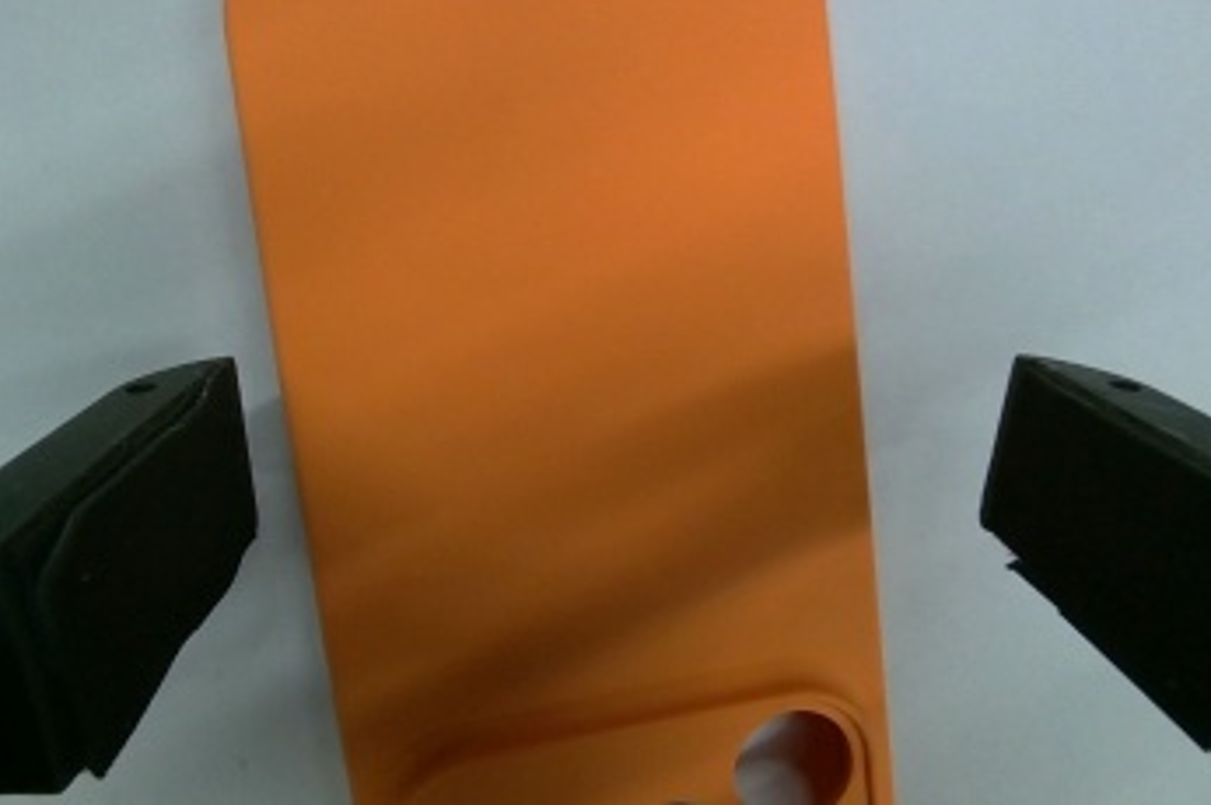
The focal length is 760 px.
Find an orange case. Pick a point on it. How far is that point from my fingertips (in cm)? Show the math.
Where the fingertips would meet: at (604, 352), depth: about 10.8 cm
Orange case: at (540, 134), depth: about 9.5 cm
Ahead = object depth - fingertip depth = 9.5 - 10.8 = -1.3 cm
Right of the fingertips: about -0.8 cm
Down from the fingertips: about -2.7 cm
Straight-line distance = sqrt(ahead^2 + right^2 + down^2) = sqrt((-1.3)^2 + (-0.8)^2 + (-2.7)^2) = 3.1 cm
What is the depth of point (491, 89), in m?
0.093
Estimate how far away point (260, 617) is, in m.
0.108
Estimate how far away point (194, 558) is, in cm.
7.6
